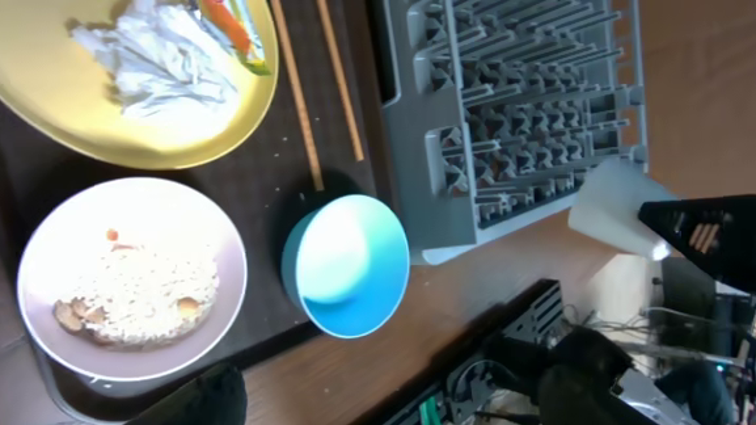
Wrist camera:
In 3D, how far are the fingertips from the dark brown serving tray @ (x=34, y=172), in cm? It's 26.9 centimetres.
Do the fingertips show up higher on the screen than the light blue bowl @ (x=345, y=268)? No.
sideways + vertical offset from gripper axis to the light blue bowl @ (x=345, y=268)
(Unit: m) It's 0.043 metres to the left and 0.132 metres down in the gripper's frame.
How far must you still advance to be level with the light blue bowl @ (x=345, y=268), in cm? About 27.8 centimetres.
